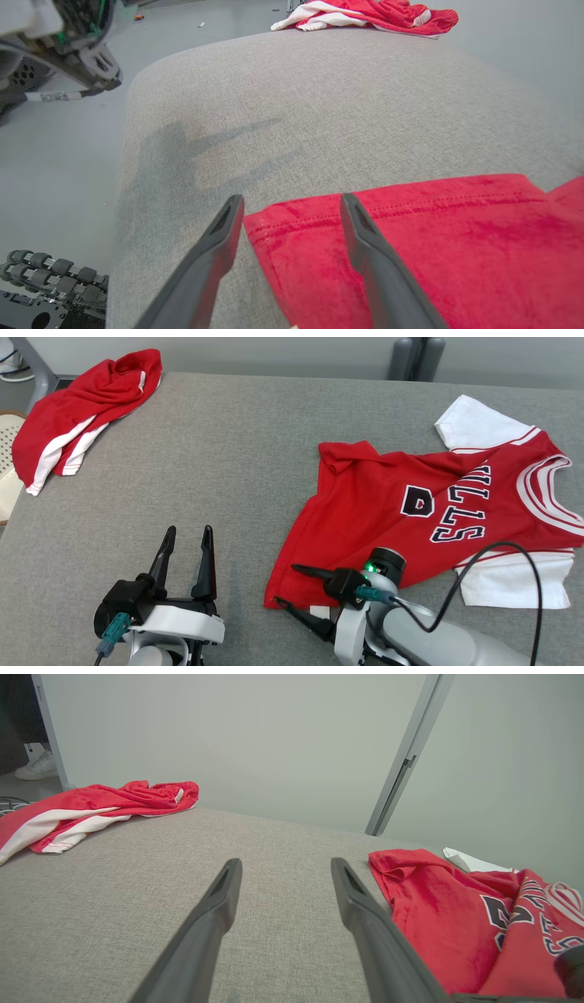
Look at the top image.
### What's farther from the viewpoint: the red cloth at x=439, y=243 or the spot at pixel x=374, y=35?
spot at pixel x=374, y=35

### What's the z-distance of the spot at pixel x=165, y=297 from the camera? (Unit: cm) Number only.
5.6

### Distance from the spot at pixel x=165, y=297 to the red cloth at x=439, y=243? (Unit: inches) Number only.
5.0

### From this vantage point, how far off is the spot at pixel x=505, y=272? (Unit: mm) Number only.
111

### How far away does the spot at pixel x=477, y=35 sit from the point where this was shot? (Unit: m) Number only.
0.587

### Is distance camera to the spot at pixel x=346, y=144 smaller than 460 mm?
yes

